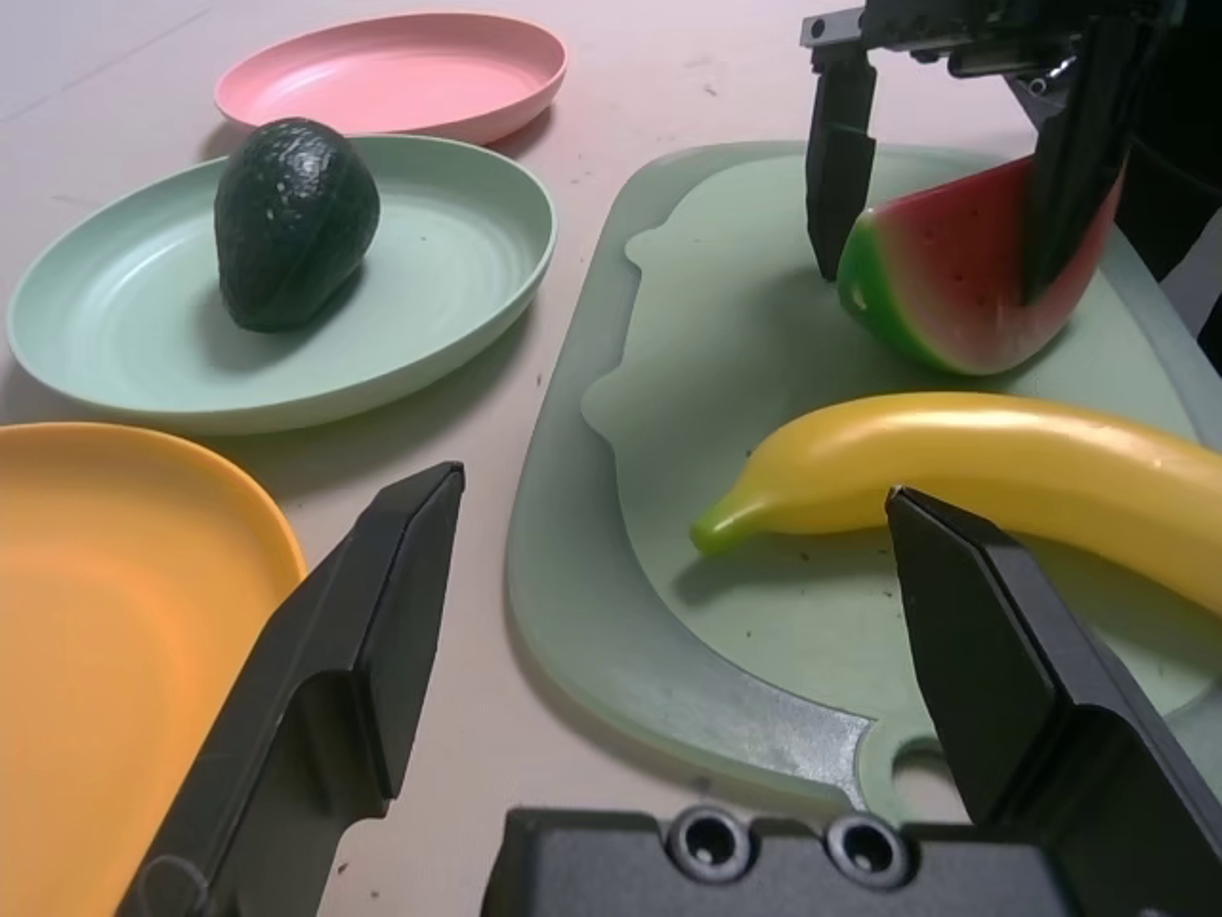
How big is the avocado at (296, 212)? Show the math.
Physical span ≈ 7.7 cm
Edges: (296, 119), (296, 327)
Apparent span = 327 − 119 = 208 px
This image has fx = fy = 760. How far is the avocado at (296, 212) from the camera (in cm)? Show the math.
Distance = focal length × physical span ÷ apparent span = 760 × 7.7 ÷ 208 = 28.1 cm
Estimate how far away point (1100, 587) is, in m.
0.187
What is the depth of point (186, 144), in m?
0.413
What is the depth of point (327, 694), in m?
0.080
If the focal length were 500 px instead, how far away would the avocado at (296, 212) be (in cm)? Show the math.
Distance = focal length × physical span ÷ apparent span = 500 × 7.7 ÷ 208 = 18.5 cm
